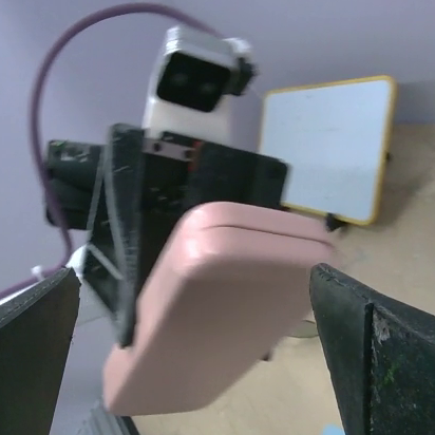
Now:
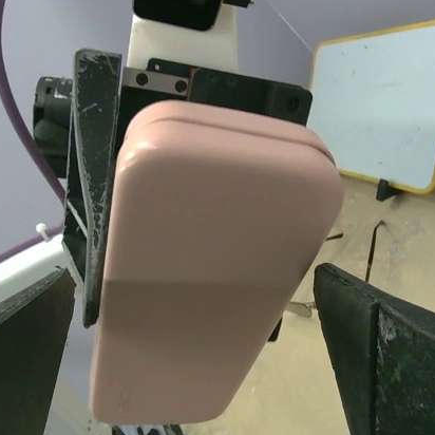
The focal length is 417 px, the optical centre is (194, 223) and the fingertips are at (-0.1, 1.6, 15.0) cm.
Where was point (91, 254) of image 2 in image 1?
[126, 290]
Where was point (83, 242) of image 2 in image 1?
[109, 279]
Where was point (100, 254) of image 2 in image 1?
[136, 289]
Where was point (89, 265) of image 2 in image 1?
[124, 299]
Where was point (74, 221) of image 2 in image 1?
[95, 261]
